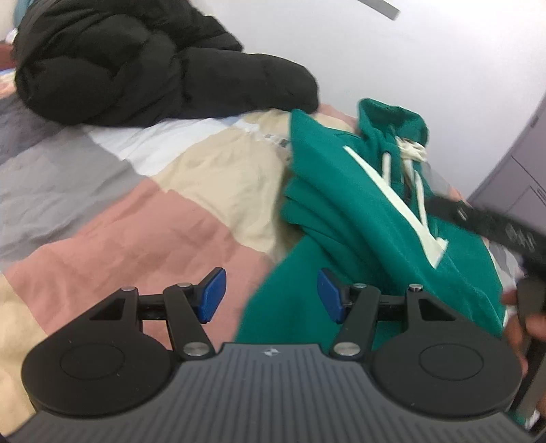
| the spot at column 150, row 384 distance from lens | 44 millimeters |
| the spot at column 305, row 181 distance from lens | 271 millimeters |
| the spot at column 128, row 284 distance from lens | 176 millimeters |
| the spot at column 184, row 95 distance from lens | 359 millimeters |
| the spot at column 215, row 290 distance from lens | 115 millimeters |
